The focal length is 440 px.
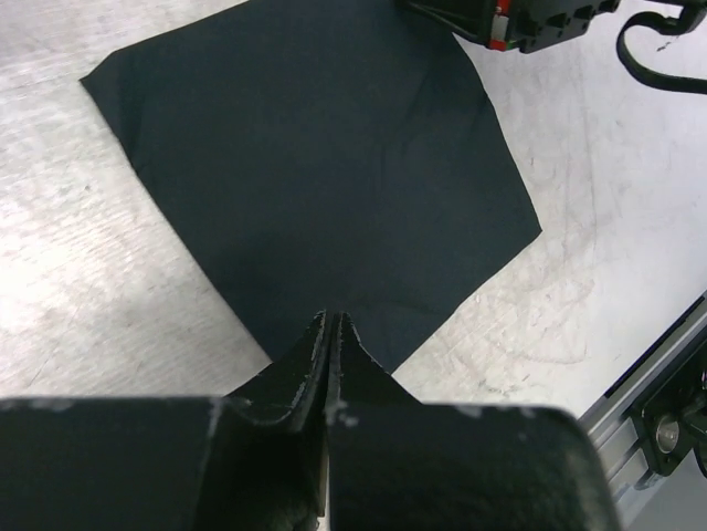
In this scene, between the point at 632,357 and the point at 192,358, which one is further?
the point at 632,357

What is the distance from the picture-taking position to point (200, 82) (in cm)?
20.3

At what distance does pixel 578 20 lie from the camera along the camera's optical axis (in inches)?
7.37

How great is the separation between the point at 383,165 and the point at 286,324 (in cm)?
10.3

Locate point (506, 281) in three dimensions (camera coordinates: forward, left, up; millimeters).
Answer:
(284, -102, -7)

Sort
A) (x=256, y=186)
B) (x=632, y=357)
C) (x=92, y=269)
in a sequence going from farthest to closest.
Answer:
1. (x=632, y=357)
2. (x=256, y=186)
3. (x=92, y=269)

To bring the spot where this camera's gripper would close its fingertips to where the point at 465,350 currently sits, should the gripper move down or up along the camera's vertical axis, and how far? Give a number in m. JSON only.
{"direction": "down", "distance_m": 0.032}

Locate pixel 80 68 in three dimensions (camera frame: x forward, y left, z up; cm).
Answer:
(18.3, 11.5, 8.6)

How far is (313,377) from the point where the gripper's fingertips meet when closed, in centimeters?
6.1

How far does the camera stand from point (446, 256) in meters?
0.262

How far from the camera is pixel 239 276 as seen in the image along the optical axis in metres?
0.209

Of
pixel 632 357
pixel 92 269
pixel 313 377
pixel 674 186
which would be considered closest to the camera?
pixel 313 377

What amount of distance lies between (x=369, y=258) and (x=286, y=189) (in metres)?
0.058

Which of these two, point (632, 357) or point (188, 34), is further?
point (632, 357)

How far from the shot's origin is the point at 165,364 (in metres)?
0.195

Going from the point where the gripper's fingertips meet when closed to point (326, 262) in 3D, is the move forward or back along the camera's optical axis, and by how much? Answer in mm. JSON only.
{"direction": "forward", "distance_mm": 79}

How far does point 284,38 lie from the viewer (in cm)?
22.0

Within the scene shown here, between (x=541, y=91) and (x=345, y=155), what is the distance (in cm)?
16.4

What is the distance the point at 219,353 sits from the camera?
0.205 m

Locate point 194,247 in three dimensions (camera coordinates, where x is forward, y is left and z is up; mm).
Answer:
(200, 72, 11)

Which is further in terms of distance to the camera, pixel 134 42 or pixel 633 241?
pixel 633 241

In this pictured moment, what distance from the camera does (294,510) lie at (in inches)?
2.53

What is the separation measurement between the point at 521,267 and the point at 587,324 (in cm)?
7.7

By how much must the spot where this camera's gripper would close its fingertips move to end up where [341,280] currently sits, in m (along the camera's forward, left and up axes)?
(0.083, 0.000, 0.012)

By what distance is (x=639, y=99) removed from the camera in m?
0.349

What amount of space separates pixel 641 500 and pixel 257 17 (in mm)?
435

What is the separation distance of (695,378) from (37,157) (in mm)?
475
